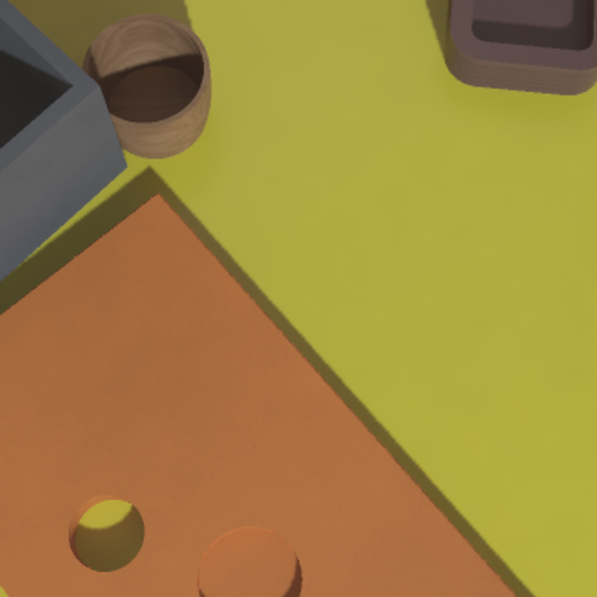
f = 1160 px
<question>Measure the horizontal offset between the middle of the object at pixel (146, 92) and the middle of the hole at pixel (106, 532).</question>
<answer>5 inches</answer>
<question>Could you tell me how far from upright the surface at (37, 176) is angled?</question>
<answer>0 deg</answer>
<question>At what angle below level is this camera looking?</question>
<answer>72 deg</answer>
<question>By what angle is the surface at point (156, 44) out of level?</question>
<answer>85 deg</answer>
